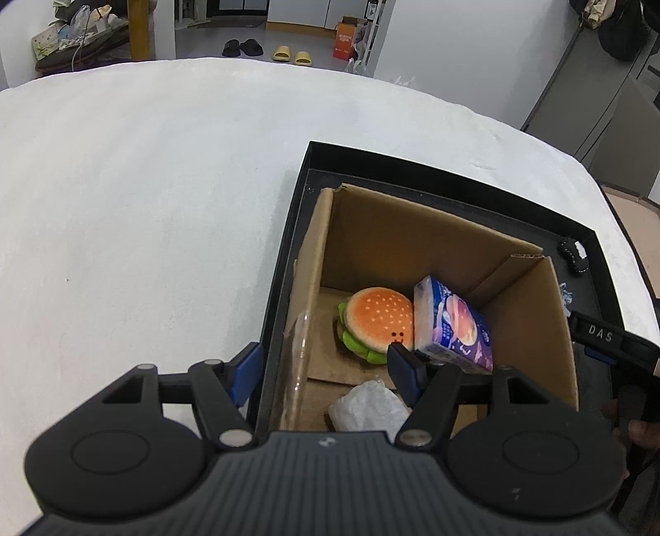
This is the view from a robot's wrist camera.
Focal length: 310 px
pixel (430, 400) depth value: 8 centimetres.
camera range to pixel (454, 248): 17 centimetres.
depth to pixel (333, 349): 18 centimetres.
3D dist pixel (333, 349) to pixel (484, 322): 11 centimetres.
pixel (484, 322) observed depth: 20 centimetres.
pixel (387, 295) camera distance: 19 centimetres.
